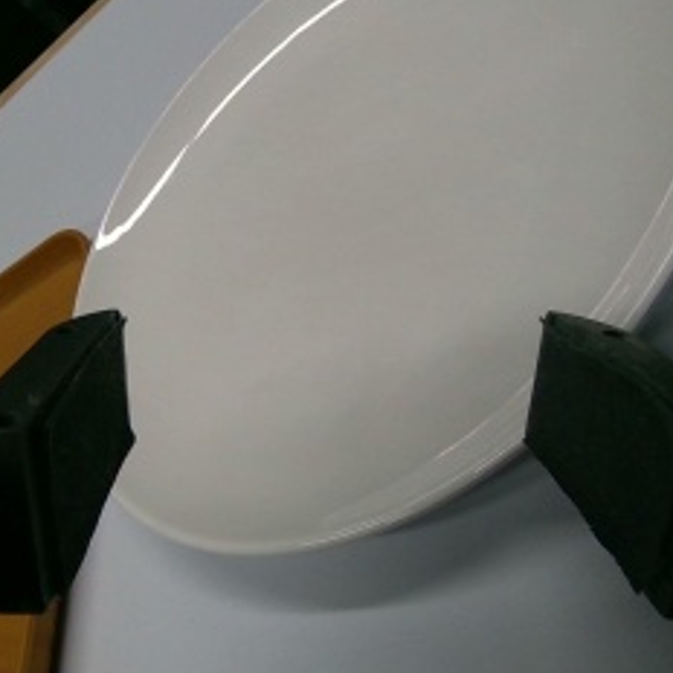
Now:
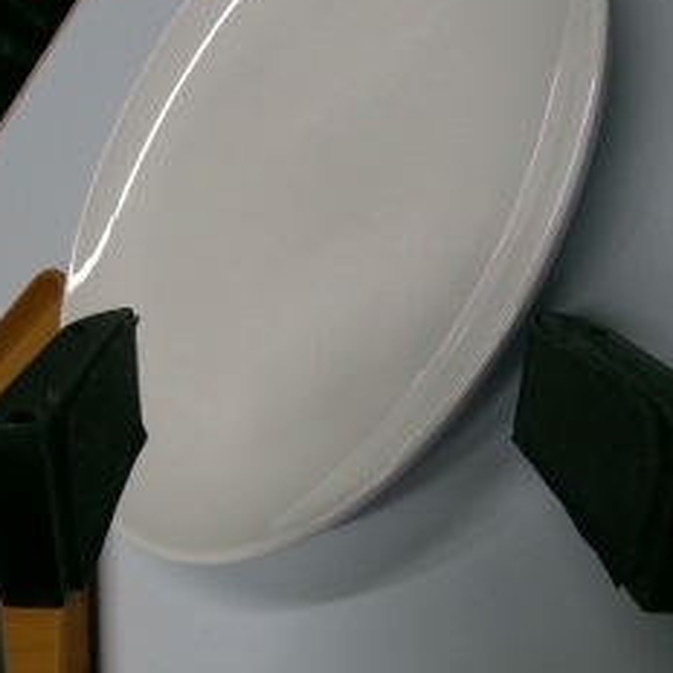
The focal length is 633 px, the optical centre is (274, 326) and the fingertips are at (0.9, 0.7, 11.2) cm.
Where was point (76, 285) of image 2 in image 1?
[104, 251]
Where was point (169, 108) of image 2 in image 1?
[231, 99]
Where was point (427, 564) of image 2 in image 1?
[455, 589]
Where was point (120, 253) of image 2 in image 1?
[153, 229]
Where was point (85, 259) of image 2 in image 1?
[117, 227]
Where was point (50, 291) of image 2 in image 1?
[68, 251]
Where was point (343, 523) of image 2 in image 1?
[368, 536]
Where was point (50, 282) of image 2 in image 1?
[70, 243]
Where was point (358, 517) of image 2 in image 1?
[387, 534]
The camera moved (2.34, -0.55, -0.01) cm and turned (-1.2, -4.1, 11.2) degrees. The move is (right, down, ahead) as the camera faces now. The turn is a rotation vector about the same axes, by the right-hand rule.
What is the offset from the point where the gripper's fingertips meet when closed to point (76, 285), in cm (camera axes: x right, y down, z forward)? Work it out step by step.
Same point in image 1: (104, 251)
Lens distortion: small
With the camera's turn undone = (104, 251) rotated by (1.2, 4.1, -11.2) degrees = (139, 269)
Shift in x = 139 - 76 = 63 px
Pixels from centre = 139 - 274 = -135 px
Depth = (focal length × move right - pixels from centre × move ahead) / shift = (633 × 2.34 - (-135) × (-0.01)) / 63 = (1481.22 - 1.35) / 63 = 1479.87 / 63 = 23.5 cm
Right of the camera = (x - centre x) × depth / focal length = (76 - 274) × 23.5 / 633 = -7.4 cm
Down from the camera = (y - centre y) × depth / focal length = (285 - 326) × 23.5 / 633 = -1.5 cm
Offset = (right, down, depth) - fingertips = (-7.4, -1.5, 23.5) - (0.9, 0.7, 11.2) = (-8.3, -2.2, 12.3) cm
Would the fingertips close on that exact spot? no
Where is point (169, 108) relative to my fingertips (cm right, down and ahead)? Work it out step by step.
Same point in image 1: (231, 99)
Lens distortion: small
With the camera's turn undone = (231, 99) rotated by (1.2, 4.1, -11.2) degrees = (231, 93)
Shift in x = 231 - 169 = 62 px
Pixels from centre = 231 - 274 = -43 px
Depth = (focal length × move right - pixels from centre × move ahead) / shift = (633 × 2.34 - (-43) × (-0.01)) / 62 = (1481.22 - 0.43) / 62 = 1480.79 / 62 = 23.9 cm
Right of the camera = (x - centre x) × depth / focal length = (169 - 274) × 23.9 / 633 = -4.0 cm
Down from the camera = (y - centre y) × depth / focal length = (108 - 326) × 23.9 / 633 = -8.2 cm
Offset = (right, down, depth) - fingertips = (-4.0, -8.2, 23.9) - (0.9, 0.7, 11.2) = (-4.9, -8.9, 12.7) cm
Would the fingertips close on that exact spot? no
